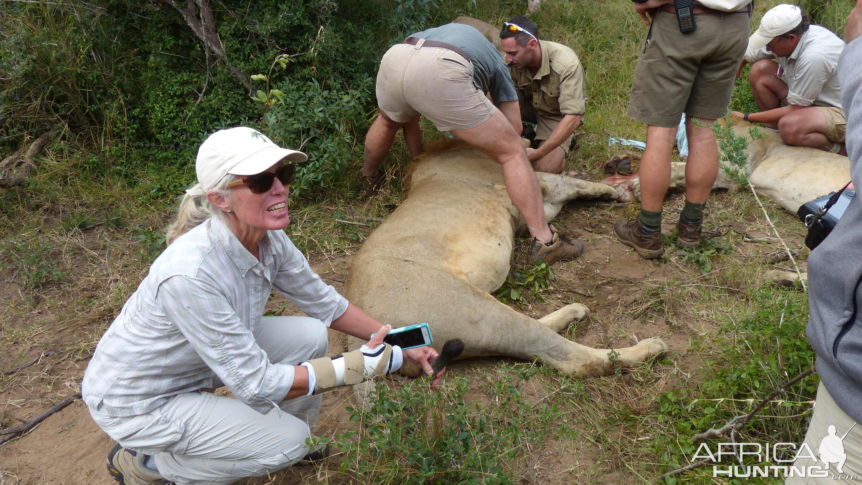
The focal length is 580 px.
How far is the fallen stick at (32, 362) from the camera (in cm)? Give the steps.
Edge pixels: (4, 374), (65, 346)
Actual size ≈ 39.4 cm
Apparent size = sqrt((65 - 4)^2 + (374 - 346)^2) = 67 px
Distance = focal length * actual size / apparent size = 580 * 39.4 / 67 = 341.1 cm
